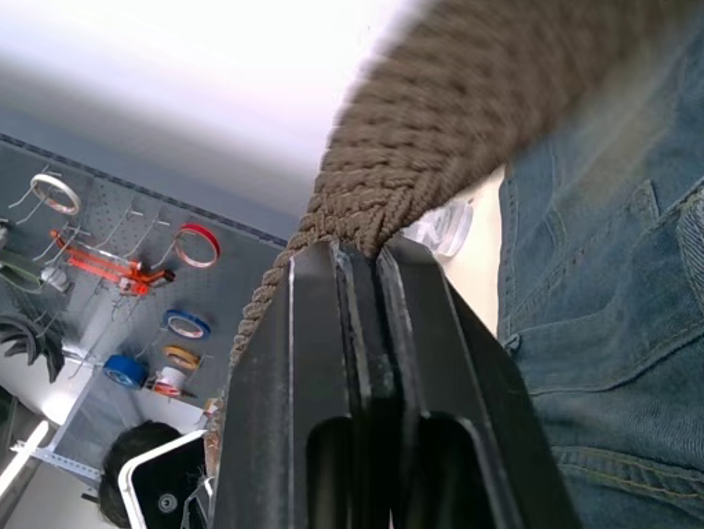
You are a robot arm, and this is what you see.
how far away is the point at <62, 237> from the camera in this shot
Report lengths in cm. 101.2 cm
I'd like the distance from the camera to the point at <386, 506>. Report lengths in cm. 6.9 cm
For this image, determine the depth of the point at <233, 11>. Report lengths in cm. 76.5 cm
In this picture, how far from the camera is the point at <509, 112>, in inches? 3.5 in
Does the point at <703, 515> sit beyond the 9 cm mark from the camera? yes
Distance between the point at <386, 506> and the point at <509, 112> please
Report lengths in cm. 6.3 cm
